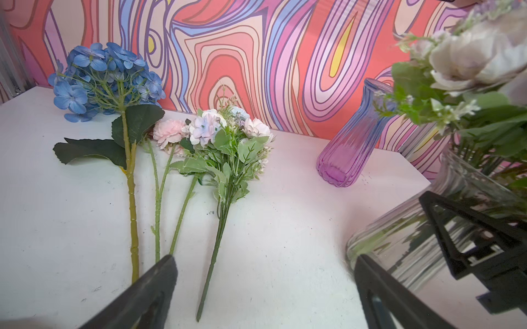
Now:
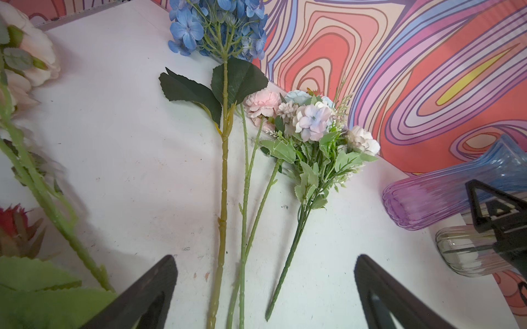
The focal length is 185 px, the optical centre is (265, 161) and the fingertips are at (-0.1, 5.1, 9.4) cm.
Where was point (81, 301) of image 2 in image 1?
out of view
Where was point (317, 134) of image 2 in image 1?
[209, 138]
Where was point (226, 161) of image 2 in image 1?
[132, 195]
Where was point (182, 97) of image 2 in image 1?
[78, 155]
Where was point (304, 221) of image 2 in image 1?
[225, 216]
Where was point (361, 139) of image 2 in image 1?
[250, 127]
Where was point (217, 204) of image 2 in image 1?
[129, 235]
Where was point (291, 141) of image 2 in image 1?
[199, 154]
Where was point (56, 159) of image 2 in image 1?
out of view
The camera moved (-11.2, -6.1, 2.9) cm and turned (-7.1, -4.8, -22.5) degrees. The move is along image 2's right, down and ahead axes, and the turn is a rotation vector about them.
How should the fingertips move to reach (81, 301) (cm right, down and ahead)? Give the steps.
In image 1: out of view, so can't triangulate
Depth by eye ≈ 11.9 cm
Right of the camera ≈ -11.9 cm
Down from the camera ≈ 8.5 cm
Offset = (right, down, depth) − fingertips = (-11.9, 8.5, 11.9) − (-0.1, 5.1, 9.4) = (-11.8, 3.4, 2.5) cm
Between the fingers? no
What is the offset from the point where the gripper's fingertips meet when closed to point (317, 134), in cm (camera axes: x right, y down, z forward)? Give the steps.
In image 1: (209, 138)
Lens distortion: small
Without the rotation = (209, 138) rotated by (7.1, 4.8, 22.5) degrees = (241, 98)
Shift in x = 241 − 317 = -76 px
Pixels from centre = 241 − 265 = -24 px
Depth = (focal length × move right − pixels from centre × move ahead) ÷ shift = (185 × (-11.2) − (-24) × 2.9) ÷ (-76) = (-2072 − (-69.6)) ÷ (-76) = -2002.4 ÷ (-76) = 26.3 cm
Right of the camera ≈ 7.5 cm
Down from the camera ≈ -3.6 cm
Offset = (right, down, depth) − fingertips = (7.5, -3.6, 26.3) − (-0.1, 5.1, 9.4) = (7.6, -8.7, 16.9) cm
Between the fingers? no
